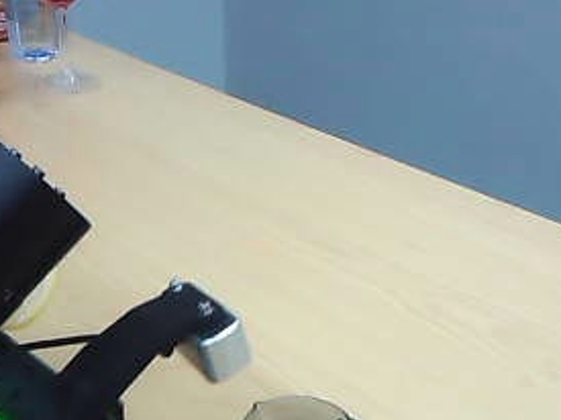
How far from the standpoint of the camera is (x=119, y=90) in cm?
109.9

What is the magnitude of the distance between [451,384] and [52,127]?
0.567m

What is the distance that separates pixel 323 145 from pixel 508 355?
39.1 cm

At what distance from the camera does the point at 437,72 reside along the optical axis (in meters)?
1.980

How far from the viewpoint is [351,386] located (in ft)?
1.953

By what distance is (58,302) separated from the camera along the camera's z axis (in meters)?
0.685

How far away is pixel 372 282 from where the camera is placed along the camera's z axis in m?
0.716

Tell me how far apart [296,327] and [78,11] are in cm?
171.3

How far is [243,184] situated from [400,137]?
50.26 inches

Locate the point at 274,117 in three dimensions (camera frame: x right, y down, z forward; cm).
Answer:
(-0.6, -10.1, 103.4)

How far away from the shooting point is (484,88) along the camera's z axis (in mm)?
1888

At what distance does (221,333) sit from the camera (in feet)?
1.301

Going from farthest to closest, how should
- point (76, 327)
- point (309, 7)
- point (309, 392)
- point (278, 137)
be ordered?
point (309, 7) > point (278, 137) > point (76, 327) > point (309, 392)

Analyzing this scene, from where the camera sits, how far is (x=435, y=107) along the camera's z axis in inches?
78.88

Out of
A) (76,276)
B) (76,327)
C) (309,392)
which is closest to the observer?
(309,392)

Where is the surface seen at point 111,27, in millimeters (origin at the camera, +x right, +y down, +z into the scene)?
(-403, -432, 2288)

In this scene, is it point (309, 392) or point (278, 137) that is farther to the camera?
point (278, 137)

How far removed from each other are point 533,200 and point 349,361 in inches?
51.99

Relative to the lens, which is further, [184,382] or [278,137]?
[278,137]

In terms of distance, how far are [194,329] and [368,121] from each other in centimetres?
182.7

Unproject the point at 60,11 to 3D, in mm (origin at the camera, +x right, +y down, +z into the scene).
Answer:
(-258, -231, 1130)

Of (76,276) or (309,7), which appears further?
(309,7)

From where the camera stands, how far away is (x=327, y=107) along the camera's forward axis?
2.293 meters
